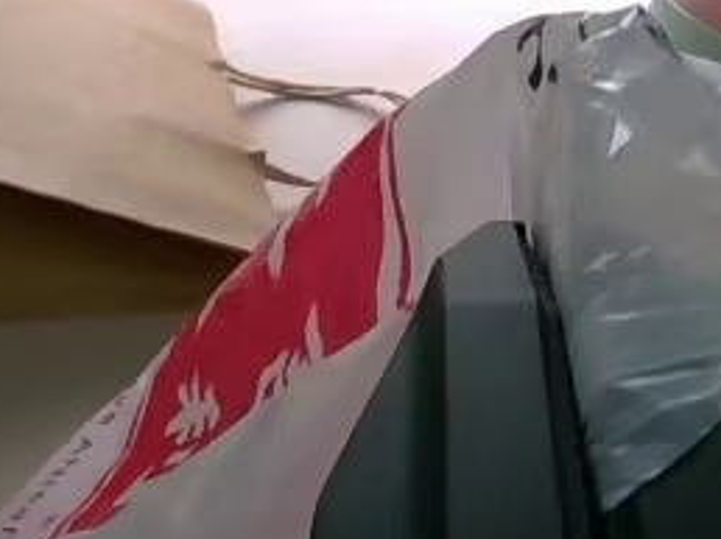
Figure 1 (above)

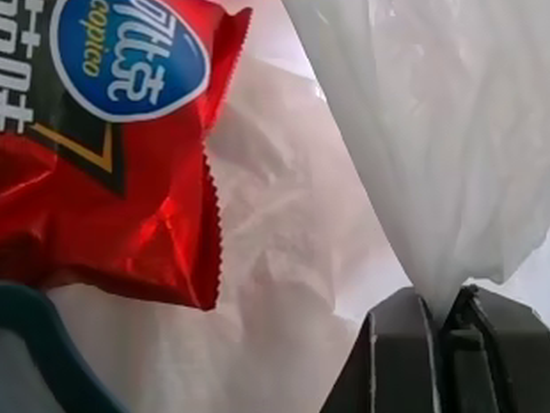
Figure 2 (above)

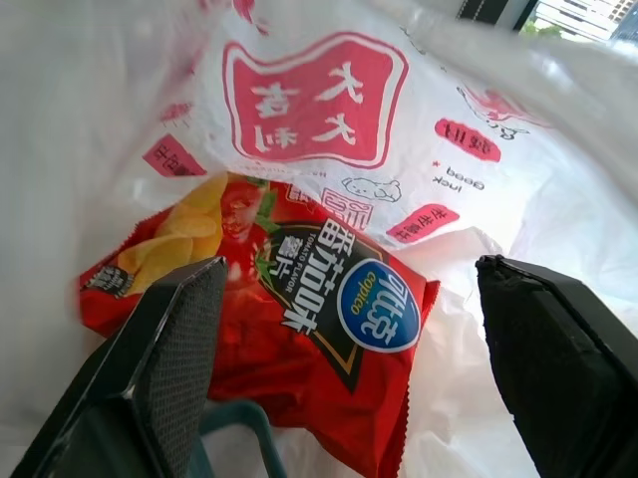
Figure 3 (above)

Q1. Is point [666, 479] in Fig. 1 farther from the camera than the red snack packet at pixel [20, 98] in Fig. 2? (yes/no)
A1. No

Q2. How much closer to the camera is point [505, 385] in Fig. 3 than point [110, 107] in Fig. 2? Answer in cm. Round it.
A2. 10cm

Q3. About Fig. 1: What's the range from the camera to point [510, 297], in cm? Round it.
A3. About 8cm

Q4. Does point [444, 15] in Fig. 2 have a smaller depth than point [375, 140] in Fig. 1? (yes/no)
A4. Yes

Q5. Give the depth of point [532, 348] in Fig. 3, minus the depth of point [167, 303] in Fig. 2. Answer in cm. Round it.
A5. -13cm

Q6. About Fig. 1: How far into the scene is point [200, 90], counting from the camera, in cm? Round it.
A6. About 36cm

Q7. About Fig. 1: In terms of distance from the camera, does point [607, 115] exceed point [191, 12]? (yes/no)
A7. No

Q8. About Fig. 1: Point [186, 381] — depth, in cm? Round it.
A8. About 15cm

